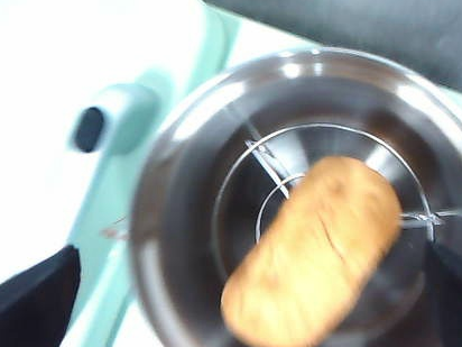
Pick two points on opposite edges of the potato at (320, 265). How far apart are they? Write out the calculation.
Real size: about 4.3 cm
Endpoints: (269, 228), (359, 293)
Apparent size = sqrt((359 - 269)^2 + (293 - 228)^2) = 111 px
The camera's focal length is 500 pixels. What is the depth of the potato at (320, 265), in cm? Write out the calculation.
Depth = focal length * real size / apparent size = 500 * 4.3 / 111 = 19.4 cm
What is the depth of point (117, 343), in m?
0.299
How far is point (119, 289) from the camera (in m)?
0.286
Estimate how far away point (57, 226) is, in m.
0.237
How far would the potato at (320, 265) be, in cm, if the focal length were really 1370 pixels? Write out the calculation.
Depth = focal length * real size / apparent size = 1370 * 4.3 / 111 = 53.1 cm
